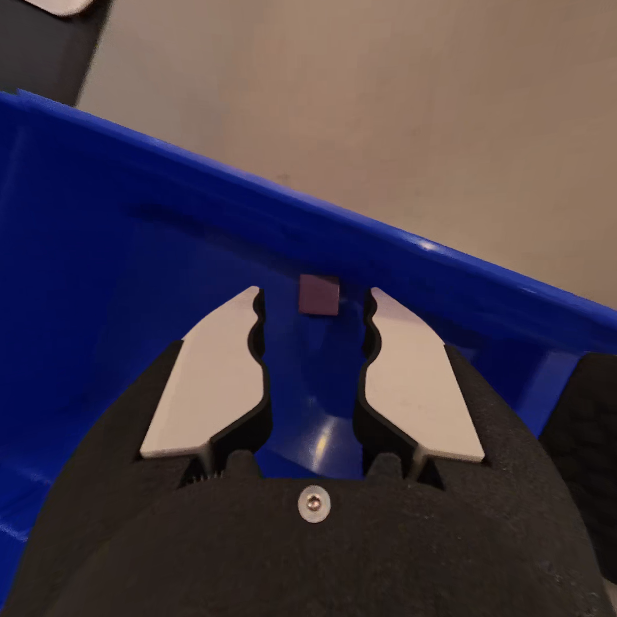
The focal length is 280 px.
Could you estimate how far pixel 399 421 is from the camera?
0.067 metres

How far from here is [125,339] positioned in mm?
221

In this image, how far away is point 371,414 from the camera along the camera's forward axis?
0.228 feet

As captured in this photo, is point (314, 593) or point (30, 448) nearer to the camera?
point (314, 593)

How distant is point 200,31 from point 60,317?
0.220 meters

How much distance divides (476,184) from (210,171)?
16.6cm

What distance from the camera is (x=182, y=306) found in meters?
0.213

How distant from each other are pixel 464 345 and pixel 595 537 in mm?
131

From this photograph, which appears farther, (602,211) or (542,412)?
(602,211)

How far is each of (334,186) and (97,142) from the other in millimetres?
129

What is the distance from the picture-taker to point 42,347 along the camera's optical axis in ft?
0.618

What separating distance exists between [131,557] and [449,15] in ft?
0.933

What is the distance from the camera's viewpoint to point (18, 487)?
0.563 feet

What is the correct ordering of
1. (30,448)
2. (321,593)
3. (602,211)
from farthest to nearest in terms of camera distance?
(30,448), (602,211), (321,593)

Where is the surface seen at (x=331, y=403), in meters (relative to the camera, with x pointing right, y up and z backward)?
(0.017, -0.067, -0.199)

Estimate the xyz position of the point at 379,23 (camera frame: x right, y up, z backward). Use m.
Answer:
(0.047, 0.187, -0.181)

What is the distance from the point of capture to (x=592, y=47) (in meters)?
0.162

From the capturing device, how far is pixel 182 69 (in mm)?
204

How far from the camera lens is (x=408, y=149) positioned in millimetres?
183

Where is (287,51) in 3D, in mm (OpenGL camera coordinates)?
(-13, 176, -192)

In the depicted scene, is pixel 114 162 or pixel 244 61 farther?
pixel 244 61

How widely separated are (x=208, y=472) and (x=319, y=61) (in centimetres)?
24.1

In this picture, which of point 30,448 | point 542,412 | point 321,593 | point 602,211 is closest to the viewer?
point 321,593
